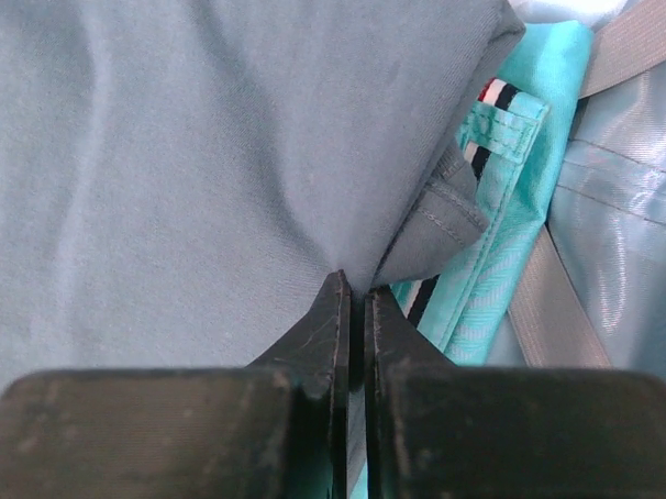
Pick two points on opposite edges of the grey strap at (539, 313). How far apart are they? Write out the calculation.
True span ≈ 2.3 cm
Opposite edges: (513, 326), (576, 296)
Span in the image = sqrt((576 - 513)^2 + (326 - 296)^2) = 70 px
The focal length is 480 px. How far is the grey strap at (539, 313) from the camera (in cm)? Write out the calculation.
Depth = focal length * true span / span in the image = 480 * 2.3 / 70 = 15.8 cm
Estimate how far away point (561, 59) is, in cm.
15.2
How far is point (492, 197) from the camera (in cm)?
15.1
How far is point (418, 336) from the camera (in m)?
0.10
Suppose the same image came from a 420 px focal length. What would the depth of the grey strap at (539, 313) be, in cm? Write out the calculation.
Depth = focal length * true span / span in the image = 420 * 2.3 / 70 = 13.8 cm
